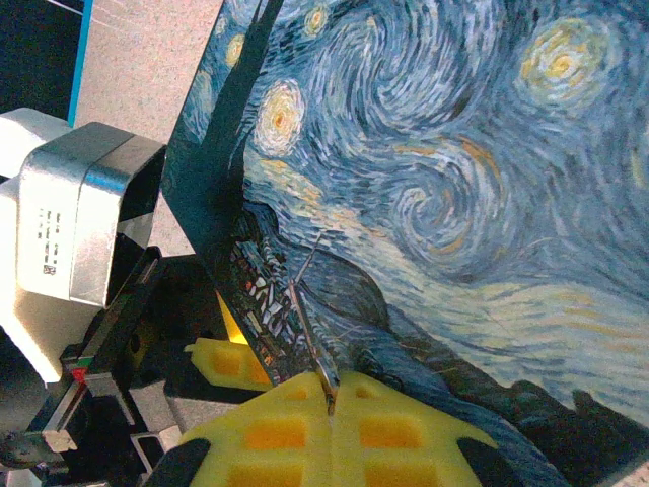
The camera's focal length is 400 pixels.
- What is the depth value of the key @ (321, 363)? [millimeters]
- 97 millimeters
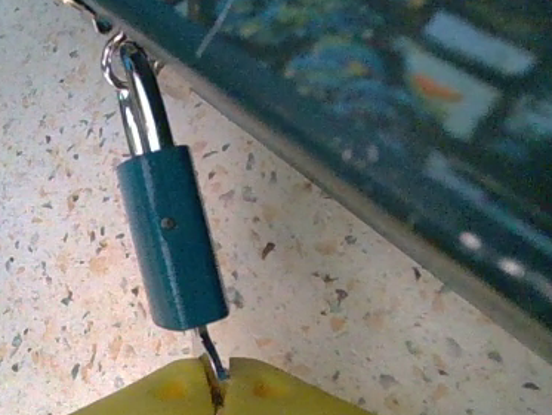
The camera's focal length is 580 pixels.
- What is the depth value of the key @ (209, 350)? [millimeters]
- 88 millimeters
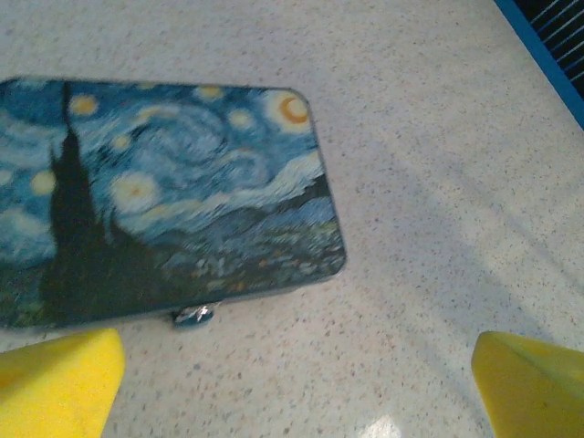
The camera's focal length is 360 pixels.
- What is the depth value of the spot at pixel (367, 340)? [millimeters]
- 278 millimeters
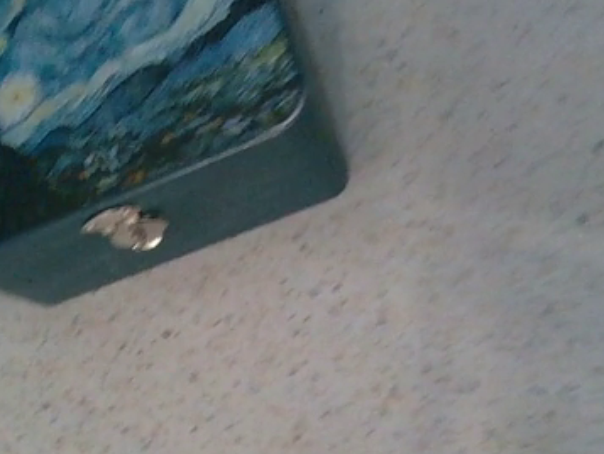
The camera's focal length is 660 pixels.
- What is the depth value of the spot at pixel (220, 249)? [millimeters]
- 303 millimeters
